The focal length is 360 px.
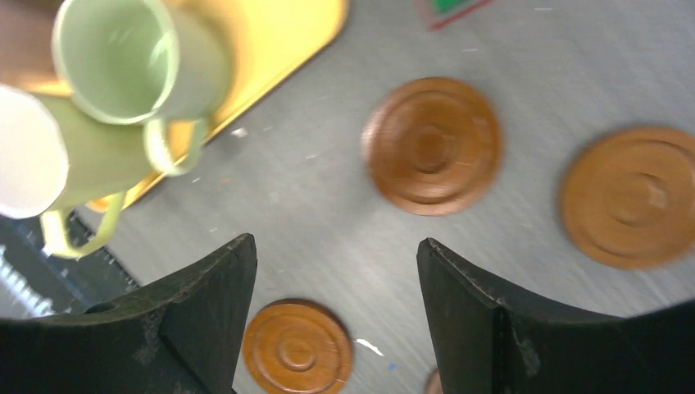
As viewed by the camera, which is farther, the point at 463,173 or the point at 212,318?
the point at 463,173

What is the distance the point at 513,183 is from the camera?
0.287 m

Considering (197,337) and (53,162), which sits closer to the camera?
(197,337)

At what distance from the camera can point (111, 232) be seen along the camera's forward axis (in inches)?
11.23

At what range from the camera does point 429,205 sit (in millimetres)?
291

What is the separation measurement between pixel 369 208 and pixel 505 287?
0.730 ft

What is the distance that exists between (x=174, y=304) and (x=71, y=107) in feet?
0.767

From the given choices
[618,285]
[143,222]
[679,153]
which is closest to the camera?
[679,153]

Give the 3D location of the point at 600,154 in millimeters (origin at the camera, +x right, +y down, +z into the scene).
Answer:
(193, -35, 263)

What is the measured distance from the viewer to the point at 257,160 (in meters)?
0.318

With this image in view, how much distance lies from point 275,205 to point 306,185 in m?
0.035

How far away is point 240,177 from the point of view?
12.76 inches

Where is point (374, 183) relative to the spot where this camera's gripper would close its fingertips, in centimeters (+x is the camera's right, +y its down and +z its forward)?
(2.9, -3.3, 14.6)

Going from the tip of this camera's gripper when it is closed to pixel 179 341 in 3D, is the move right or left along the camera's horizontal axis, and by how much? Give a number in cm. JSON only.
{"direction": "left", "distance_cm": 3.4}

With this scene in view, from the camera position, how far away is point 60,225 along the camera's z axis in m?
0.243

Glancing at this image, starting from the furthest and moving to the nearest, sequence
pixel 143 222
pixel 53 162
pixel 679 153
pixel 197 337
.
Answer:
1. pixel 143 222
2. pixel 679 153
3. pixel 53 162
4. pixel 197 337

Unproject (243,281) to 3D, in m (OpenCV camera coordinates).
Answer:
(-0.037, 0.030, 0.130)

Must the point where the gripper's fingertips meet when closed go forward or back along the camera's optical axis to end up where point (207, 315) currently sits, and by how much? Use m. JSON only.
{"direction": "back", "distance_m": 0.053}

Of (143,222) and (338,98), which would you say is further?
(143,222)

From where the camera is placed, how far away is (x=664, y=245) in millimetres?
269

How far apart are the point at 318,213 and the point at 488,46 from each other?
192 mm

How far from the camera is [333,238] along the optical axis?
1.056 ft

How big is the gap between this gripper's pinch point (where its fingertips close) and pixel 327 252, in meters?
0.179

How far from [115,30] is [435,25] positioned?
239 mm

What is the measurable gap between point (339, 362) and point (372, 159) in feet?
0.635

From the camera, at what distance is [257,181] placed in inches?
12.68

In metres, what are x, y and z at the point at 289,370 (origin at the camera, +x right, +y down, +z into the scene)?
(-0.053, 0.167, 0.348)
